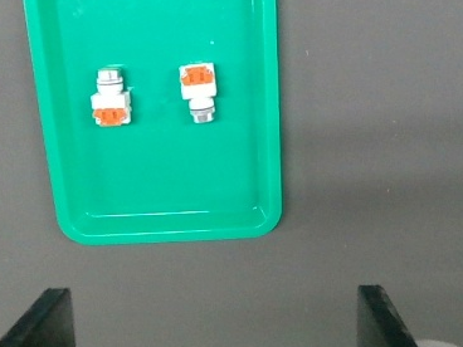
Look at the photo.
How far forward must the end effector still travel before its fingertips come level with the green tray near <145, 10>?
38.9 cm
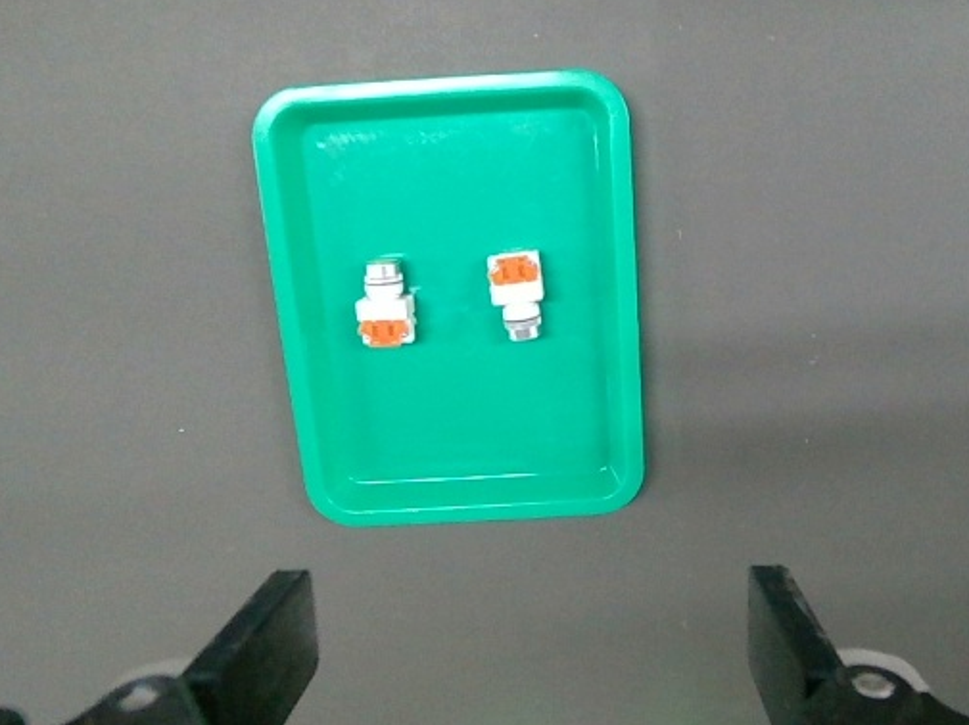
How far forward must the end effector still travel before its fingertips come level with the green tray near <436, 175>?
39.8 cm
